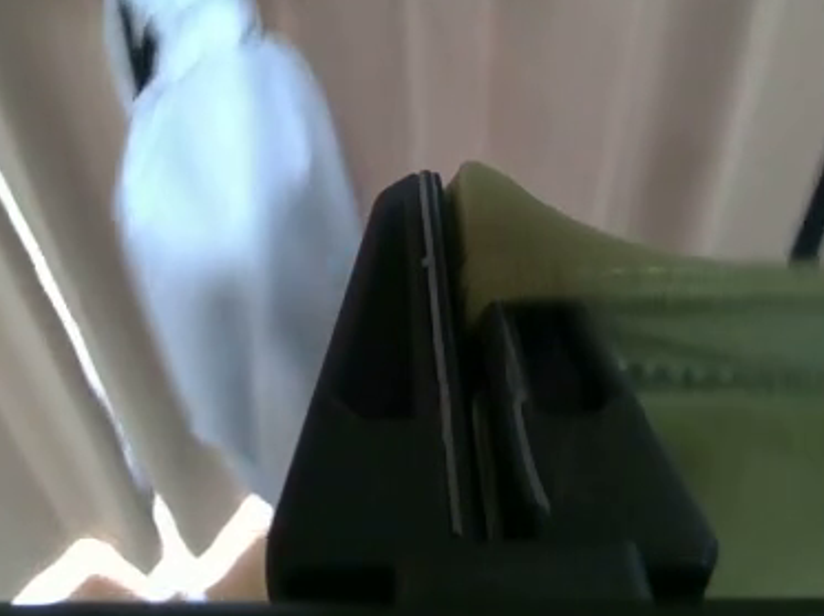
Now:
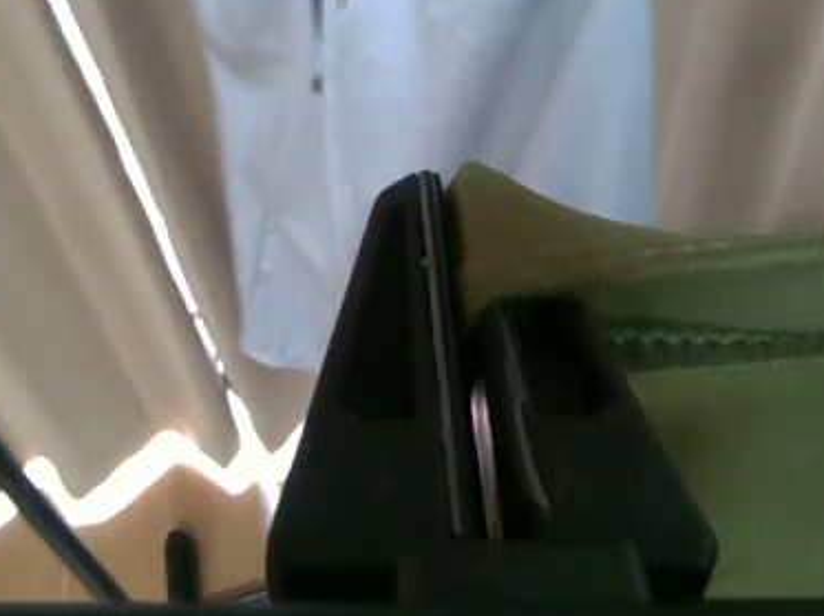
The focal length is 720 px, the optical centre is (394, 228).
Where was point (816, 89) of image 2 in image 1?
[729, 196]
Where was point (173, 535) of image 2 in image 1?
out of view
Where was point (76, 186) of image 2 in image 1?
out of view
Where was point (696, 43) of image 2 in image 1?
[611, 155]
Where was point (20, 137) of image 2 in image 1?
out of view
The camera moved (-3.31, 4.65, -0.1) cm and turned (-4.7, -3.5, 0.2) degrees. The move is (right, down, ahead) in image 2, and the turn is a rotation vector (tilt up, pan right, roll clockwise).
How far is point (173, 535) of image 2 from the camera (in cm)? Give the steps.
Same point in image 1: out of view, so can't triangulate
Estimated depth: about 92.6 cm
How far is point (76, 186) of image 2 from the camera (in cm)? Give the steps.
Same point in image 1: out of view, so can't triangulate
Estimated depth: about 61.9 cm
